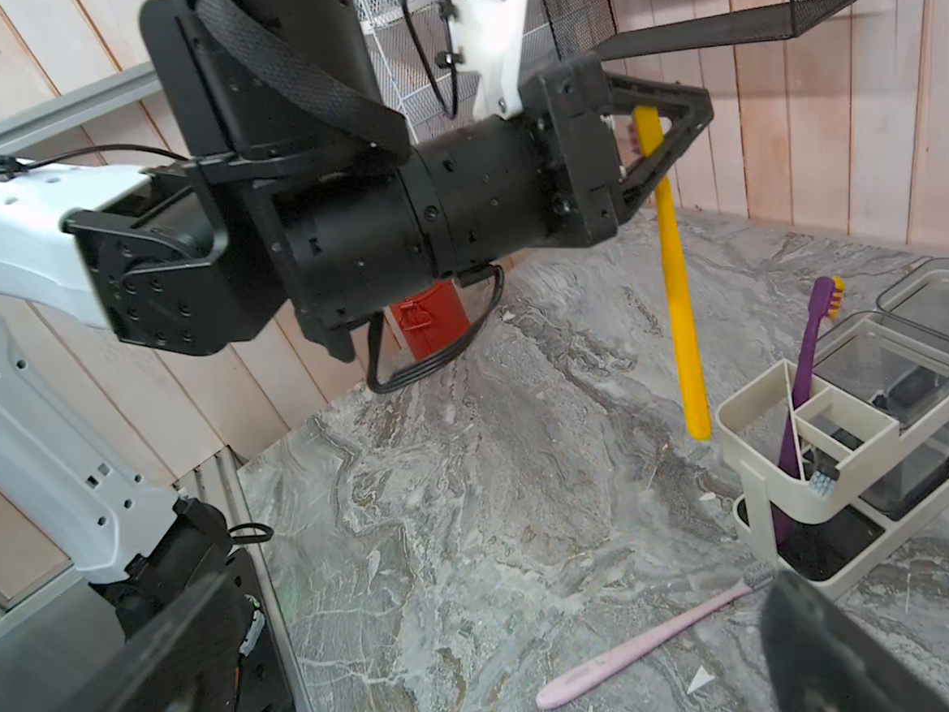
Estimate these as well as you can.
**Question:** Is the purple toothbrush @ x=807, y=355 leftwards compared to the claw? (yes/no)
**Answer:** No.

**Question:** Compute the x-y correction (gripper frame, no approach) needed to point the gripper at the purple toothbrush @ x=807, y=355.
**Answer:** Right: 20.1 cm / down: 10.8 cm.

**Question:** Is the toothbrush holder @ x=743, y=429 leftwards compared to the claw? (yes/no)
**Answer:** No.

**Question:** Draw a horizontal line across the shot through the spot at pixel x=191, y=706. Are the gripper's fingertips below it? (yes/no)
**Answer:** No.

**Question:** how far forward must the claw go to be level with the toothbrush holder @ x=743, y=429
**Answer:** Approximately 24.0 cm.

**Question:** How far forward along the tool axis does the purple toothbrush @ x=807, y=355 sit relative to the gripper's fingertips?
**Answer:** Approximately 24.9 cm.

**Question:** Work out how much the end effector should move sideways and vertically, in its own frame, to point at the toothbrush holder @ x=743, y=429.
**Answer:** Right: 16.5 cm / down: 15.9 cm.

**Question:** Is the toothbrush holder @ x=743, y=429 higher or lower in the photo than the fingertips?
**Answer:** Higher.

